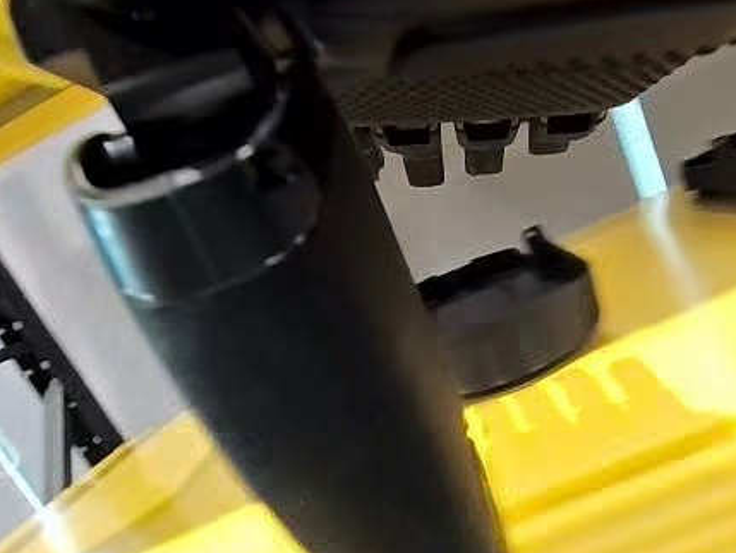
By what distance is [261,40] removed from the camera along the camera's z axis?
0.059 meters

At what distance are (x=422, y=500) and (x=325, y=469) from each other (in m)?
0.016

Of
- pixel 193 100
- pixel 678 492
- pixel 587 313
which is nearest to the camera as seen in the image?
pixel 193 100

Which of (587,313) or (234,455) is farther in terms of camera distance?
(587,313)

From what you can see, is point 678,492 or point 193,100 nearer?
point 193,100

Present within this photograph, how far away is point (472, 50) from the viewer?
0.212 ft

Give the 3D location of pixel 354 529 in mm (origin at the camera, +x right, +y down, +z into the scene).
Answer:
(-2, 36, 71)

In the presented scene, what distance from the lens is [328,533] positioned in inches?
2.83

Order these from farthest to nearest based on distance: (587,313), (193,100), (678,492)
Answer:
1. (587,313)
2. (678,492)
3. (193,100)

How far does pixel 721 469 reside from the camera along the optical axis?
0.140 m

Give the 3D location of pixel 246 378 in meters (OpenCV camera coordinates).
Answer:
(-0.014, 0.012, 0.062)

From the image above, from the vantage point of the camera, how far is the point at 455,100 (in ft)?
0.262

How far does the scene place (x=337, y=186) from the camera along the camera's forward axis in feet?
0.205

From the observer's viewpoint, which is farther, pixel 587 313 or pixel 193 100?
pixel 587 313

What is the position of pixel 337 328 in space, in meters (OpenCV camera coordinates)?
(-0.004, 0.006, 0.062)

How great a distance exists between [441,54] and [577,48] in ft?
0.056

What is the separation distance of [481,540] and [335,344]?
0.046 m

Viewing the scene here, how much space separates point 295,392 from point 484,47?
47 mm

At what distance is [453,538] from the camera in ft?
0.251

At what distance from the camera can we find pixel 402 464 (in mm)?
69

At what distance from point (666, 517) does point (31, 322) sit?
0.857 m

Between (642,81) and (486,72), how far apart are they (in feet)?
0.079

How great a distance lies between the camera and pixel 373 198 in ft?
0.224
